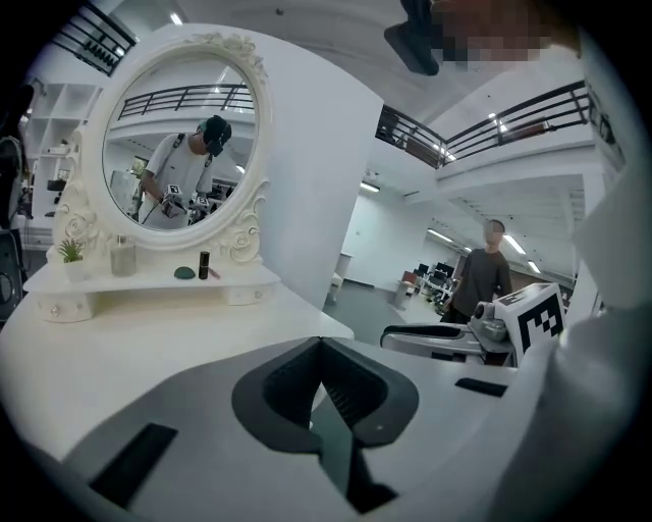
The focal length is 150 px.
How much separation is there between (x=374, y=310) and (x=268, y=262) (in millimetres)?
2547

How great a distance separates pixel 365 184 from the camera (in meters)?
2.905

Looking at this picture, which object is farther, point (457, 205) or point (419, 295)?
point (419, 295)

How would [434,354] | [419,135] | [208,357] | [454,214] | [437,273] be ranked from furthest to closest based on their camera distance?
[437,273]
[454,214]
[419,135]
[208,357]
[434,354]

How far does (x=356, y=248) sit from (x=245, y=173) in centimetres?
340.3

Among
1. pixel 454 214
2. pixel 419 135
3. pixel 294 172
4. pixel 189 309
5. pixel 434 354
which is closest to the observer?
pixel 434 354

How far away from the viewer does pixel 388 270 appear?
3.834 meters

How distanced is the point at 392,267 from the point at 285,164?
376.3 cm

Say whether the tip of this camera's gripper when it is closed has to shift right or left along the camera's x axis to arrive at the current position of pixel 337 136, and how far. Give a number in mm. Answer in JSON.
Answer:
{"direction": "right", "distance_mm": 69}

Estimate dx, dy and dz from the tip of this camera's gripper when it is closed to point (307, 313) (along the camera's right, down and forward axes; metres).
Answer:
(-0.069, 0.134, 0.419)

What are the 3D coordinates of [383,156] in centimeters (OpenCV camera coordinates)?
(99.9, -176.3, 219.8)

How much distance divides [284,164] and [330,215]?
369 mm

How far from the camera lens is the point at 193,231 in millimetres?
358

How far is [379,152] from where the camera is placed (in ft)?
7.134

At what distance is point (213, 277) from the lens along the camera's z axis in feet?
1.218

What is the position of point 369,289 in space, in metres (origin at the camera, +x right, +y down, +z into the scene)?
(1.183, 0.734, 3.901)

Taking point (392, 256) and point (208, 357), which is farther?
point (392, 256)

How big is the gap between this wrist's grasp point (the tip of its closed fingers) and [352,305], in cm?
276.6

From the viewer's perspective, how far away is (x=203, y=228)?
0.378m

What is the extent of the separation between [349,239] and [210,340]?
3.542 meters

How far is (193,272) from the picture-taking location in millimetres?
342

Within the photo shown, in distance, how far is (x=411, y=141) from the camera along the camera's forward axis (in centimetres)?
232.3

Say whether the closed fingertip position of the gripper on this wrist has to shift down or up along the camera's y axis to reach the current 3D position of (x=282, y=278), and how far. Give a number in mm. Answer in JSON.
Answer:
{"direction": "down", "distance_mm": 46}

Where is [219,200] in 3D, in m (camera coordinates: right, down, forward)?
(-0.332, -0.193, 0.415)

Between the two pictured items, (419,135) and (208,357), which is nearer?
(208,357)

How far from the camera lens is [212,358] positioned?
0.787 feet

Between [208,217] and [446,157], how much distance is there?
4.101 m
